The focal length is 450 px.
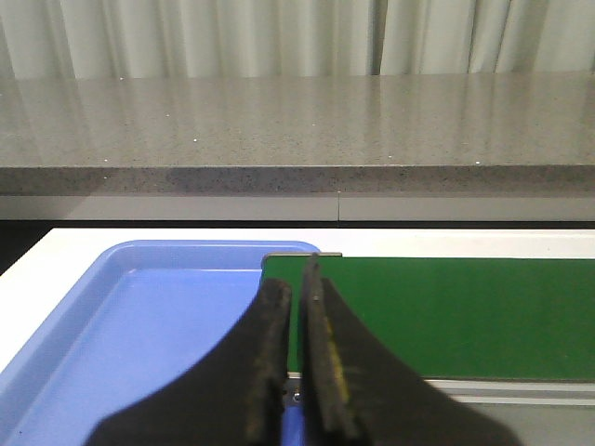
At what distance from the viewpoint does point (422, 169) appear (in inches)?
23.25

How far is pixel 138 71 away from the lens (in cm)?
114.5

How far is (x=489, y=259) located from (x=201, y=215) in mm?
382

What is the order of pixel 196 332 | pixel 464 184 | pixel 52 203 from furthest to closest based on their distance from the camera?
pixel 52 203, pixel 464 184, pixel 196 332

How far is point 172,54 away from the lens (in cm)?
116.4

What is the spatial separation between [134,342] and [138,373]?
44 mm

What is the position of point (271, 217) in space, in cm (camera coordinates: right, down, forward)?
(-3.7, 2.2, 63.8)

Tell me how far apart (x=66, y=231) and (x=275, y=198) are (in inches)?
11.85

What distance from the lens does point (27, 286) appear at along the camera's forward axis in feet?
1.733

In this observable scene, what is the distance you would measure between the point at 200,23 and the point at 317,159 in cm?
67.3

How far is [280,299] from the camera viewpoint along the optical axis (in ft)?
0.339

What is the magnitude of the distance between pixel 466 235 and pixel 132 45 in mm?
906

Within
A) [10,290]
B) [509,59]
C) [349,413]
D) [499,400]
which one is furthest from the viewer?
[509,59]

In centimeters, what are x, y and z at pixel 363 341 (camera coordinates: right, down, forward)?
(1.2, 2.6, 8.4)

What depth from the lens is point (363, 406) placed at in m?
0.065

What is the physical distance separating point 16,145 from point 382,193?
559mm

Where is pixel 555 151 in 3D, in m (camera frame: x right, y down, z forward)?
(0.346, -0.068, 0.619)

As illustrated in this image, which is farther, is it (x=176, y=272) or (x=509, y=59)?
(x=509, y=59)

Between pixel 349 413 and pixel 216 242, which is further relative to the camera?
pixel 216 242

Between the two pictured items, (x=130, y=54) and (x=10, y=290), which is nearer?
(x=10, y=290)

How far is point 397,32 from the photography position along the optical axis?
110.6cm

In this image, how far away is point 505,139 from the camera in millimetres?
673

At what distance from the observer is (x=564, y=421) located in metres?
0.322
